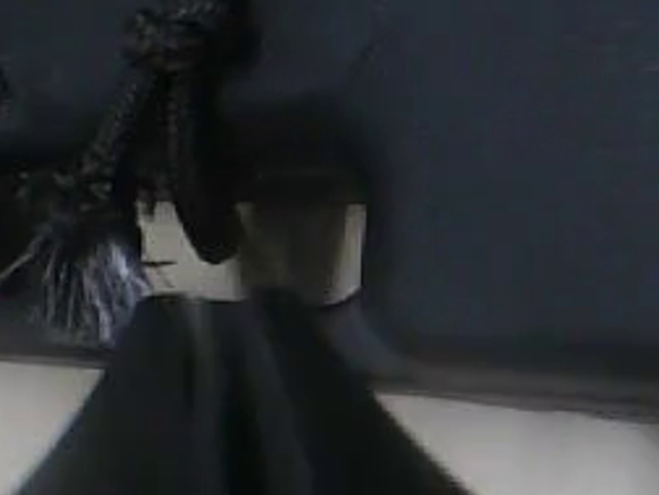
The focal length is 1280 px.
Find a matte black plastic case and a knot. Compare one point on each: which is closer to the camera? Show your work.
Matte black plastic case: at (600, 1), depth ≈ 20.4 cm
Knot: at (176, 35), depth ≈ 22.6 cm
Compare the depths: 20.4 < 22.6
Closer: matte black plastic case
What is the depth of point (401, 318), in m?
0.205
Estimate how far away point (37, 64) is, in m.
0.256
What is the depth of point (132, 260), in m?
0.224
